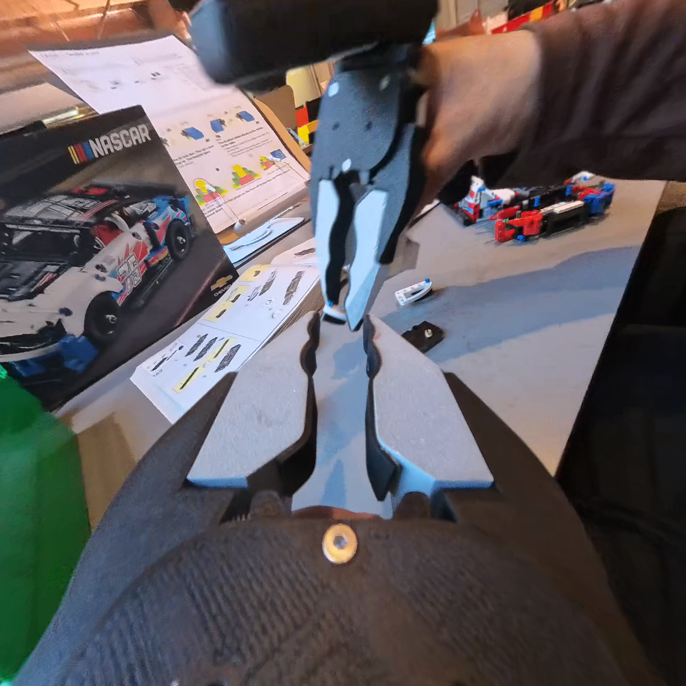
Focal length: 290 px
> i need the depth for the table at x=520, y=315
Estimated at 9.5 in.
> Okay, how far behind point x=268, y=4 does point x=458, y=293 sit?
The gap is 7.3 in.
> Find the depth of point x=180, y=150.
The camera is 20.9 in from point x=180, y=150.
> Which is nearer to us in this shot, point x=595, y=19 or point x=9, y=681?
The nearer one is point x=9, y=681.
> Determine the additional camera distance of point x=4, y=84 over point x=639, y=296.
Roughly 137.6 in.
> Report the point-to-point distance between the table at x=520, y=315 and point x=639, y=296.
About 17.5 in.
